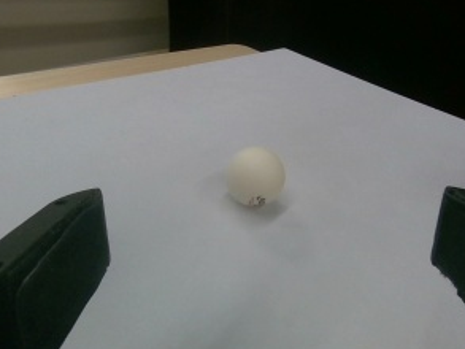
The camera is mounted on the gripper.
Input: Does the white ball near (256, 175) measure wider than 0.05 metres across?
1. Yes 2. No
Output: 2. No
